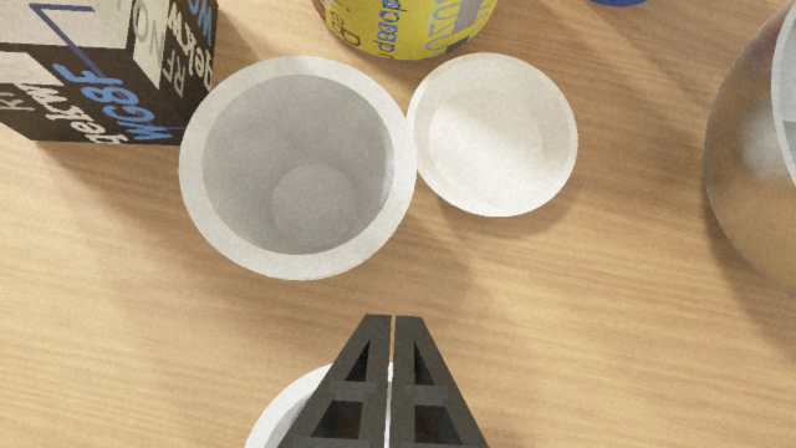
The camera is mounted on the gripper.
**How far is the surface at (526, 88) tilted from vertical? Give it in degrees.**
35

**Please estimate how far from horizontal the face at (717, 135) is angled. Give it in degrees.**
73

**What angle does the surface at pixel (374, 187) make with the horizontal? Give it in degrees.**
74

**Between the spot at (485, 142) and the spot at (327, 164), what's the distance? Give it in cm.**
5.1

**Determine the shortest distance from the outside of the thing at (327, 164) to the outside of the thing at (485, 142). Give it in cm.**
0.9

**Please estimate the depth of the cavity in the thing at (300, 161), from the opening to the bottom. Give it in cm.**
3.8

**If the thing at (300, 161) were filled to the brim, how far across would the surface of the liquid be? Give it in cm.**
4.3

